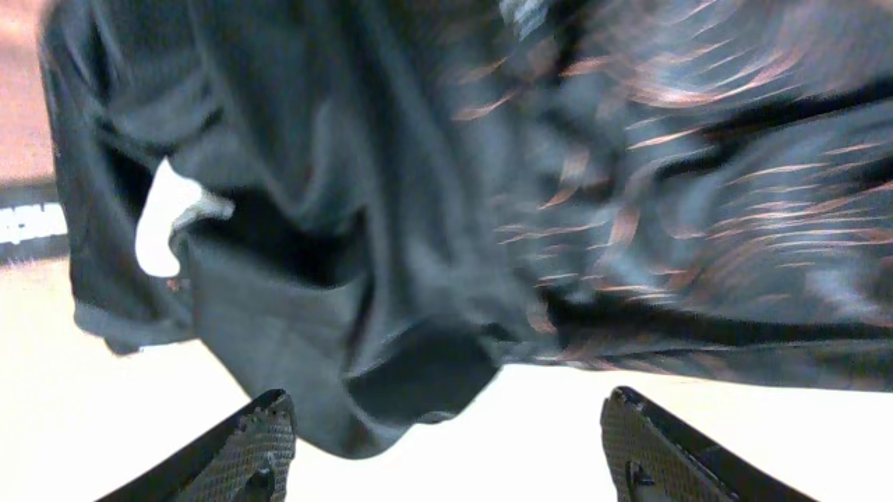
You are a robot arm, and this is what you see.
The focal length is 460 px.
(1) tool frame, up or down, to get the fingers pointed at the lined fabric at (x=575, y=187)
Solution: Up
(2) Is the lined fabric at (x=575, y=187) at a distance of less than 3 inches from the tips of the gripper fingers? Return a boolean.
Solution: False
